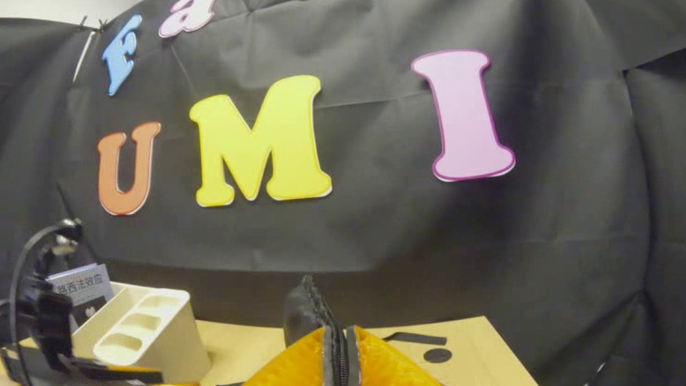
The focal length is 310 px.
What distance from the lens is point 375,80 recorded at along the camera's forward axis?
0.589 metres

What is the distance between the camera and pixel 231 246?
0.660m

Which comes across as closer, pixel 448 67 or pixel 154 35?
pixel 448 67

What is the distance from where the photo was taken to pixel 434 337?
56.2 cm

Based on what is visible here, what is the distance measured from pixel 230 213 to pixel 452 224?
0.478m

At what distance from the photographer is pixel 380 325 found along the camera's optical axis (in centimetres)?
62.9

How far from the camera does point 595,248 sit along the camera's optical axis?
478mm

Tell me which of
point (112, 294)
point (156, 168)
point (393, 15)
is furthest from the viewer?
point (156, 168)

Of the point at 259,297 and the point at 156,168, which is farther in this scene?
the point at 156,168

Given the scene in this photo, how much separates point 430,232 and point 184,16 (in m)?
1.017

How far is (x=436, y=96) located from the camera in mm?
543

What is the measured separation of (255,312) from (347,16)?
835 millimetres

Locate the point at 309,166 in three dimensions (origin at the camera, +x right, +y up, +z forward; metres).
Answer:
(-0.068, 0.062, 0.619)

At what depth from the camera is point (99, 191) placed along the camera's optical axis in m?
0.780

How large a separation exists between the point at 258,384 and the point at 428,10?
0.764 metres

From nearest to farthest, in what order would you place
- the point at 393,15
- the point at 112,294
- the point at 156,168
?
the point at 112,294
the point at 393,15
the point at 156,168

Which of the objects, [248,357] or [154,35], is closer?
[248,357]

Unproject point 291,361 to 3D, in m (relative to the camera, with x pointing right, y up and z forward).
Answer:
(-0.019, -0.071, 0.098)

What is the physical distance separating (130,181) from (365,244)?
709mm

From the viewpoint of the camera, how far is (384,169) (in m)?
0.573

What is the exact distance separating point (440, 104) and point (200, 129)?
1.836 feet

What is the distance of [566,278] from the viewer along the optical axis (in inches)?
19.92

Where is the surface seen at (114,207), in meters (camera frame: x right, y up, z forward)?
(-0.711, -0.034, 0.761)
